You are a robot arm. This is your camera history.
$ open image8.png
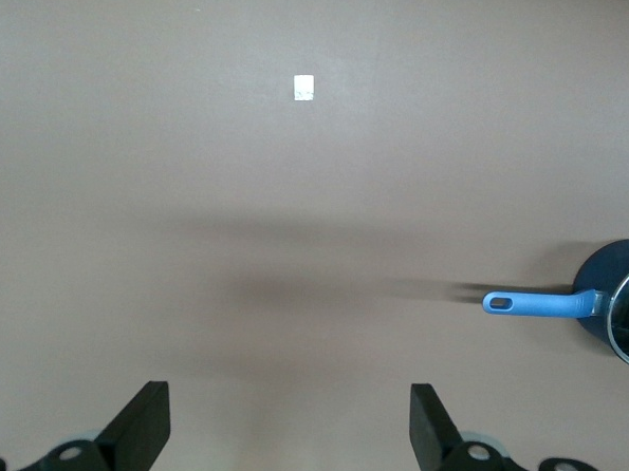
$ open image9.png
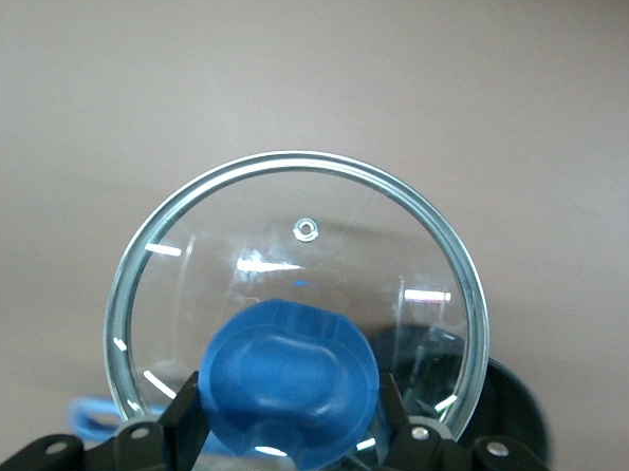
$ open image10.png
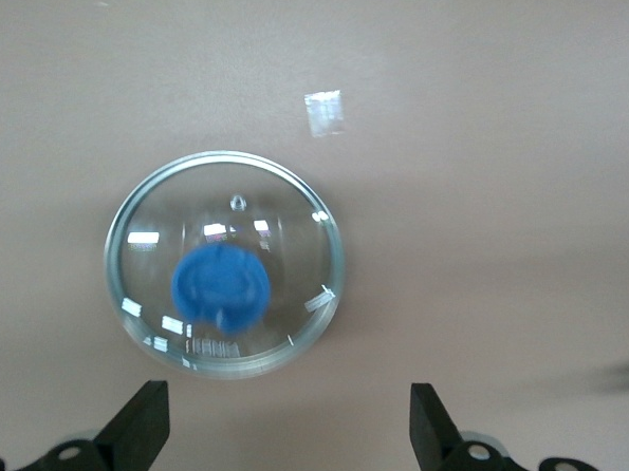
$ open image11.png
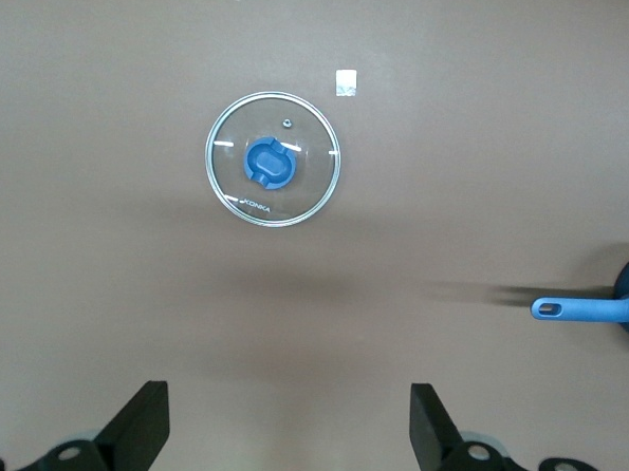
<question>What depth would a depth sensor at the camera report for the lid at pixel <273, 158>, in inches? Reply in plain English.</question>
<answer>It's roughly 18.8 inches from the lens.</answer>
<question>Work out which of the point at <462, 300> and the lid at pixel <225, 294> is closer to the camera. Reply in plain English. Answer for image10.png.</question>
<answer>Going with the lid at pixel <225, 294>.</answer>
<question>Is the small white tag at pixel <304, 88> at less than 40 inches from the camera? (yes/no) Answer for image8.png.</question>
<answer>Yes</answer>
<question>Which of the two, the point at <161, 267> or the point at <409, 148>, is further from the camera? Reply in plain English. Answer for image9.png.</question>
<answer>The point at <409, 148> is more distant.</answer>
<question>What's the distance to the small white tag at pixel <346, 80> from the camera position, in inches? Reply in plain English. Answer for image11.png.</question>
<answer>20.1 inches or so.</answer>
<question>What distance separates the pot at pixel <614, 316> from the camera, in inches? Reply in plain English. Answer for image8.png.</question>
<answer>Depth: 20.7 inches.</answer>
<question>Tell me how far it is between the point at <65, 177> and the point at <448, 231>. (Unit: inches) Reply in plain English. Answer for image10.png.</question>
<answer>Estimated: 11.3 inches.</answer>
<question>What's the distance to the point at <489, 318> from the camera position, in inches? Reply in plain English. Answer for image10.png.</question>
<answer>That's 13.8 inches.</answer>
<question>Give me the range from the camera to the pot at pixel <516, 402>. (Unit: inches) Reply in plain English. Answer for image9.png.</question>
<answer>13.1 inches, roughly.</answer>
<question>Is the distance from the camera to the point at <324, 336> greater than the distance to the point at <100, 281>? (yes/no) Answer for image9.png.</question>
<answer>No</answer>
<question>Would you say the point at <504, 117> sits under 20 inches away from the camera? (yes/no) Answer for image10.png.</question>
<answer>Yes</answer>
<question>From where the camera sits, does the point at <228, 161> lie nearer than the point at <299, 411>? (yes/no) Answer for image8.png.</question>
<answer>Yes</answer>
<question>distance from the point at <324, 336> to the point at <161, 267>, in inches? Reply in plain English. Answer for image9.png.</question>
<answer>About 4.5 inches apart.</answer>
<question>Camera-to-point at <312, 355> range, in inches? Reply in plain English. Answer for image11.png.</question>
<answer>Roughly 23.8 inches.</answer>
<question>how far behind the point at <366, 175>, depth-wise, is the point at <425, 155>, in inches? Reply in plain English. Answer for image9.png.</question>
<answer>The gap is 6.9 inches.</answer>
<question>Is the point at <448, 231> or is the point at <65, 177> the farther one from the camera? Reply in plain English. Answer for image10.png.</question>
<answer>It's the point at <448, 231>.</answer>
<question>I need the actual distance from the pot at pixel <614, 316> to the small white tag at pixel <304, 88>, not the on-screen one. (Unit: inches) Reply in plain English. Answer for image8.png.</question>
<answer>Somewhere around 19.7 inches.</answer>
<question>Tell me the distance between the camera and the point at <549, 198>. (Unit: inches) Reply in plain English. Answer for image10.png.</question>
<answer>13.1 inches or so.</answer>
